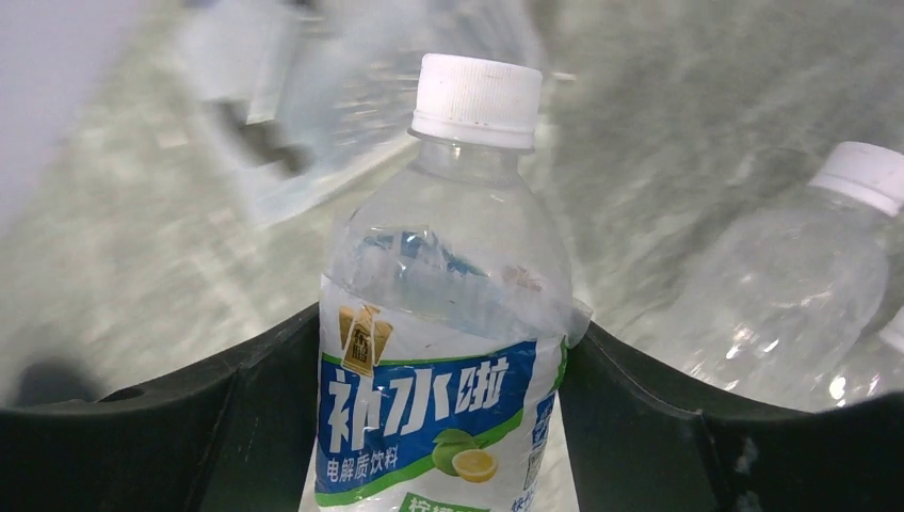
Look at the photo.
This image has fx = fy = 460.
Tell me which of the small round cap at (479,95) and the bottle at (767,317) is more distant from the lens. the bottle
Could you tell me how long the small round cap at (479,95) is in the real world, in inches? 1.1 inches
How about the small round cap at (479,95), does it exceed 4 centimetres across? nope
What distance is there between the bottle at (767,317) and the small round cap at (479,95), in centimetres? 16.1 centimetres
